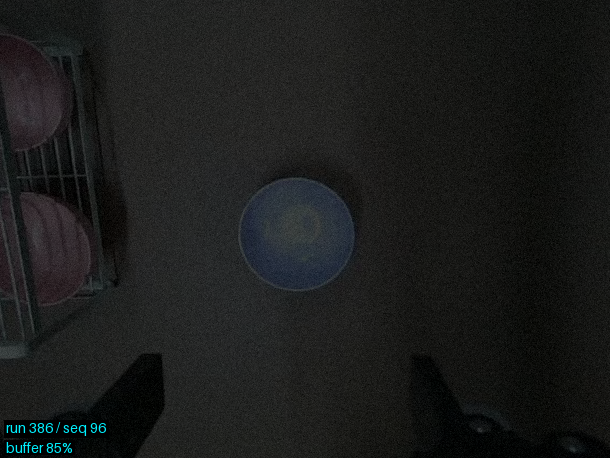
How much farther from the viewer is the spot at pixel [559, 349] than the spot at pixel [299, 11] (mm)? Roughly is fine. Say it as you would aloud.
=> Seventy-three millimetres
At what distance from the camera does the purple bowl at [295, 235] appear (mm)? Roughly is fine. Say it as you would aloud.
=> Five hundred thirty millimetres
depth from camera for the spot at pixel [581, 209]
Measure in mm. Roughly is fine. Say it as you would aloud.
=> Five hundred seventeen millimetres
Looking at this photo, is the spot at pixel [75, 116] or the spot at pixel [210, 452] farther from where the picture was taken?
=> The spot at pixel [210, 452]
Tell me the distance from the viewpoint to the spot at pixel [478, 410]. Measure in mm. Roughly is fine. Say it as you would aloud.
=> Five hundred seventy-eight millimetres
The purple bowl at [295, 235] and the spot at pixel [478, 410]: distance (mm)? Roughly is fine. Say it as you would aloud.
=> Three hundred fifty-five millimetres
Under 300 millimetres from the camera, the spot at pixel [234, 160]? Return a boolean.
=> False
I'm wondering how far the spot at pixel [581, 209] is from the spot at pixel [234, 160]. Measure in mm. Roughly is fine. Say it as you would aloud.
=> Four hundred thirty-nine millimetres
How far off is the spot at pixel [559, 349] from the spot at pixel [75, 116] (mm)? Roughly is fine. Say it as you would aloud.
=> Six hundred ninety-five millimetres
